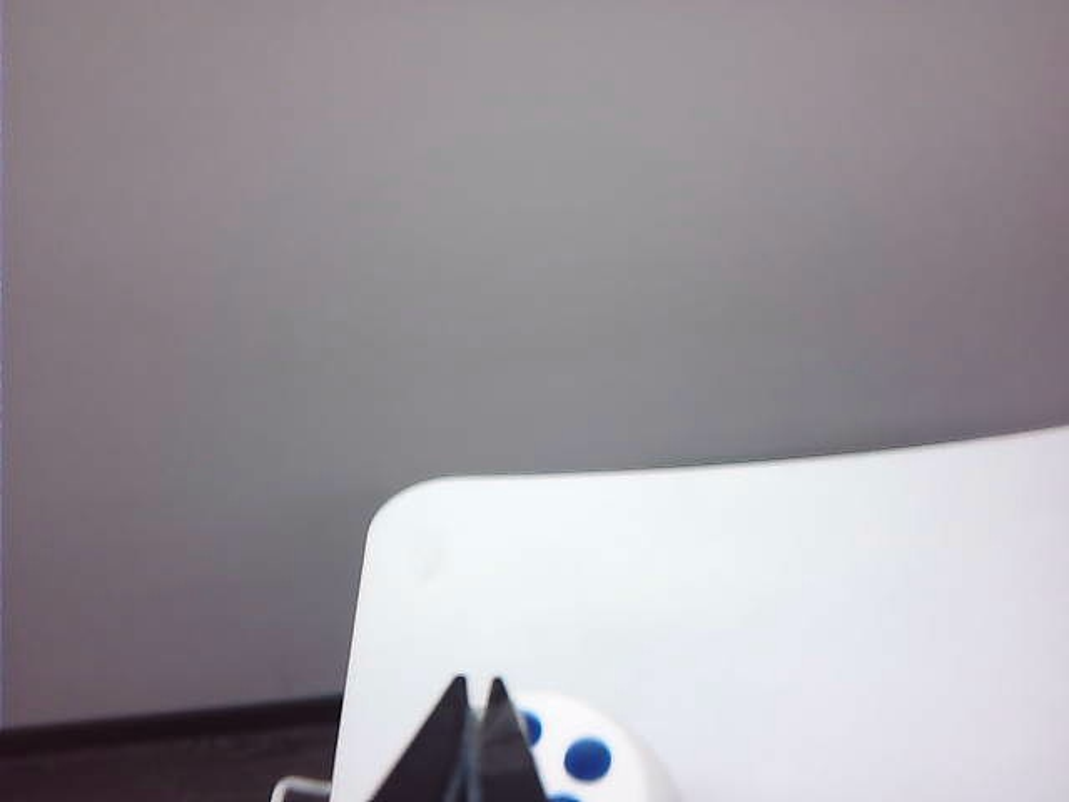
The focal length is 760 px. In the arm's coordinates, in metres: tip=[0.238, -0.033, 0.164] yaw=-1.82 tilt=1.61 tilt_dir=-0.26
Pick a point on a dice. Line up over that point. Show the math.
Dice: at (575, 762)
Where the gripper would land: below the image
Gap right in the image ≈ 0.004 m
Gap up in the image ≈ 0.096 m
Image right, in the arm's axes = (cos(yaw), sin(yaw)) = (cos(-1.82), sin(-1.82)) = (-0.247, -0.969)
Image up, in the arm's axes = (-sin(yaw), cos(yaw)) = (0.969, -0.247)
Move = gap right · image right + gap up · image up = 0.004 · (-0.247, -0.969) + 0.096 · (0.969, -0.247) = (0.092, -0.028) m
Target = tip + move = (0.238, -0.033) + (0.092, -0.028) = (0.330, -0.061) m
Distance to move = √(0.092² + (-0.028)²) = 0.096 m
Lined up before the move (within 0.02 m)? 0.096 ≥ 0.02, so no
